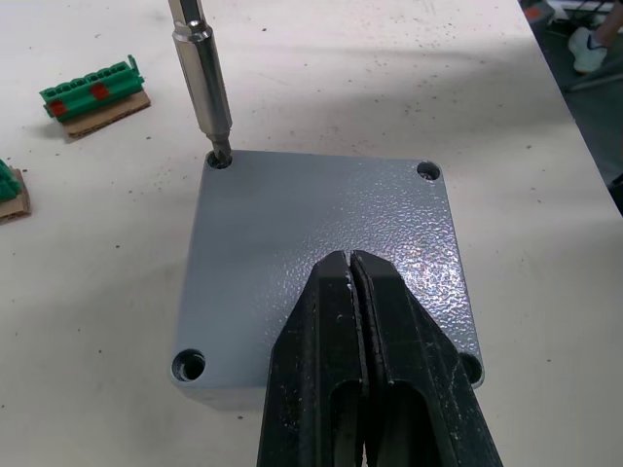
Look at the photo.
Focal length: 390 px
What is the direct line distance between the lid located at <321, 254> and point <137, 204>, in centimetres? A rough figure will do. 10 centimeters.
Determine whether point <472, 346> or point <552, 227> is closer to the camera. Point <472, 346>.
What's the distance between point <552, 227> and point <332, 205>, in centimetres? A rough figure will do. 13 centimeters.
